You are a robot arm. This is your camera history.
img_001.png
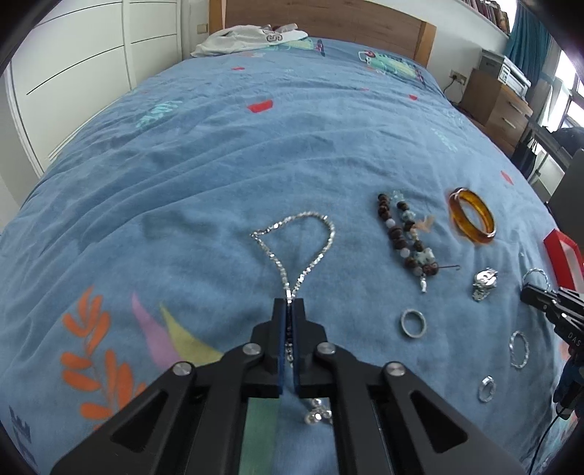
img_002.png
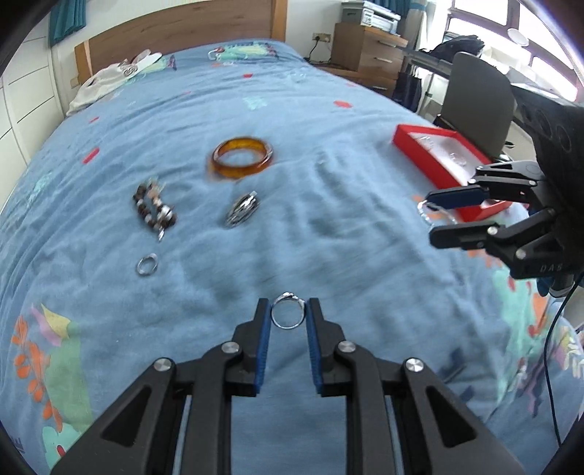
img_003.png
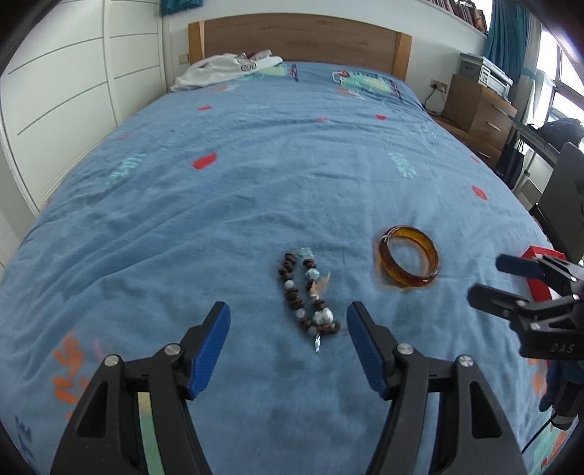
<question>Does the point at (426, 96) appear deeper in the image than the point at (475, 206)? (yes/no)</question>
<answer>Yes</answer>
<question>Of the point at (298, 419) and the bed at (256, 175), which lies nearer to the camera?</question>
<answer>point at (298, 419)</answer>
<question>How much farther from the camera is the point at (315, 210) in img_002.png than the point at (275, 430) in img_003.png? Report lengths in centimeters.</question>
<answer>9.7</answer>
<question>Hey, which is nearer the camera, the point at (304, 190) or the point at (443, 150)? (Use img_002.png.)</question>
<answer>point at (304, 190)</answer>
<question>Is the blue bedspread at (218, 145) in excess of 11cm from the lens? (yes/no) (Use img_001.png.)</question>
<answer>Yes</answer>
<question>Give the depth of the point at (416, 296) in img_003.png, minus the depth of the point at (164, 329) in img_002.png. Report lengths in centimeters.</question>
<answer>4.6</answer>
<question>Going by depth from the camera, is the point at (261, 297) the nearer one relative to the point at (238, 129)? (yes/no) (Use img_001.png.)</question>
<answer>Yes</answer>
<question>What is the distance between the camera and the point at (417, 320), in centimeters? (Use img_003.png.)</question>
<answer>17.4</answer>
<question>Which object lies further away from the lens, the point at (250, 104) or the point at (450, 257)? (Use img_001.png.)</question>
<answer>point at (250, 104)</answer>
